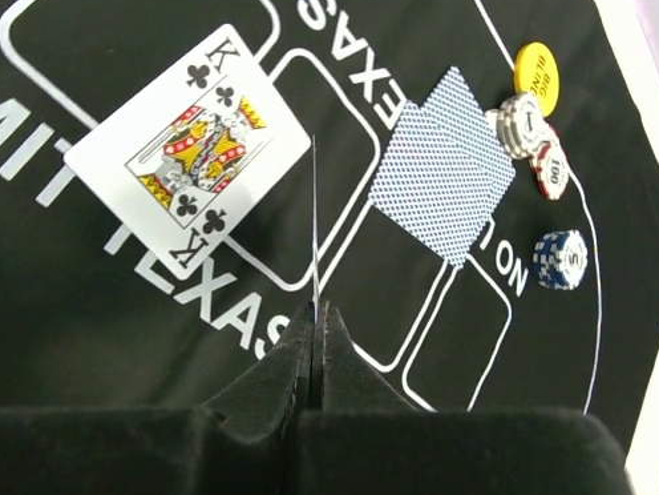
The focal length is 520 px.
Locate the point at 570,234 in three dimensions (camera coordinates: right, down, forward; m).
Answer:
(0.166, -0.009, 0.355)

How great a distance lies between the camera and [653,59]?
1.618 ft

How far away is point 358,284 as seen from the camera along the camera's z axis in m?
0.263

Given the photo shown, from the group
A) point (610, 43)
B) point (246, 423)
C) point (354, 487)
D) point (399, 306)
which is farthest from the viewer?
point (610, 43)

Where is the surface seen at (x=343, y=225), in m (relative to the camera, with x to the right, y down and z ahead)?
(0.007, -0.011, 0.256)

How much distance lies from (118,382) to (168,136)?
93 mm

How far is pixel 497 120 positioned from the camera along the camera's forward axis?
0.330 meters

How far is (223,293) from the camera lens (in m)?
0.216

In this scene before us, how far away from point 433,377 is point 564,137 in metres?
0.215

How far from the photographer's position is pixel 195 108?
206mm

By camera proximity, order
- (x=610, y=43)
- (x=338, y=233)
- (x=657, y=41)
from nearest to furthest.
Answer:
(x=338, y=233) < (x=610, y=43) < (x=657, y=41)

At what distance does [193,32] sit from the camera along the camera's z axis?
0.204 metres

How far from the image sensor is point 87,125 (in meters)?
0.181

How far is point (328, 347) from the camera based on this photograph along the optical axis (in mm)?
112

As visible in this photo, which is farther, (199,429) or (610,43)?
(610,43)

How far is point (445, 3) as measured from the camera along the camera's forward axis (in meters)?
0.298

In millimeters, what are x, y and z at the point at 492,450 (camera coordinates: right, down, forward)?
(10, 13, 32)

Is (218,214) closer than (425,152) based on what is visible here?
Yes

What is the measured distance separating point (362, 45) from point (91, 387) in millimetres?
195

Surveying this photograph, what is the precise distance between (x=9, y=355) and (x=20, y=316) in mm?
13

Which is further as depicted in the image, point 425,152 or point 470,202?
point 470,202

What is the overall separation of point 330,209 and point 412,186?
6.0 cm

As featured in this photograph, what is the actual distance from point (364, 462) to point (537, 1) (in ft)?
1.318
